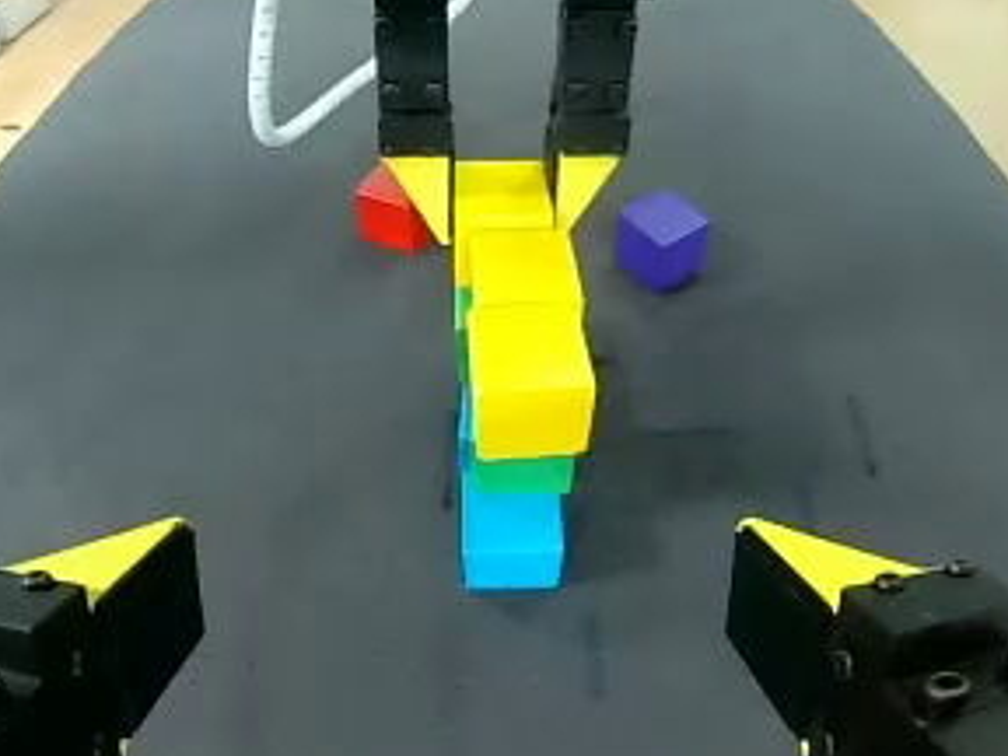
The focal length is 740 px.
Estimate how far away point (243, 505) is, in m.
0.25
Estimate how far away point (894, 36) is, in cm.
239.8
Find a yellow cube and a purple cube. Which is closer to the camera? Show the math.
Yellow cube: pixel (526, 348), depth ~ 19.0 cm
Purple cube: pixel (659, 229), depth ~ 32.1 cm
Compare the depths: 19.0 < 32.1
Closer to the camera: yellow cube
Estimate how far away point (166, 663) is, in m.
0.09
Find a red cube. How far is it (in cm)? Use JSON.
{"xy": [386, 218], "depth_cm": 34.5}
